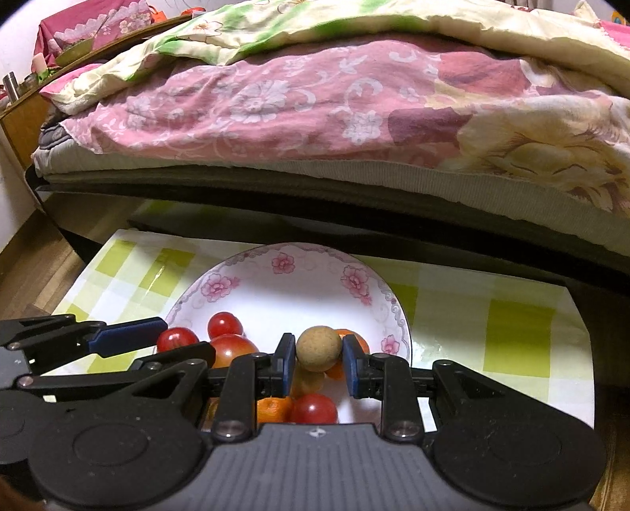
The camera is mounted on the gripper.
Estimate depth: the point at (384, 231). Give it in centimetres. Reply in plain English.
It's 20.3 cm away.
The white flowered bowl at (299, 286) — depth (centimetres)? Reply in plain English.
Around 23.0 cm.
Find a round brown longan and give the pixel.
(317, 347)
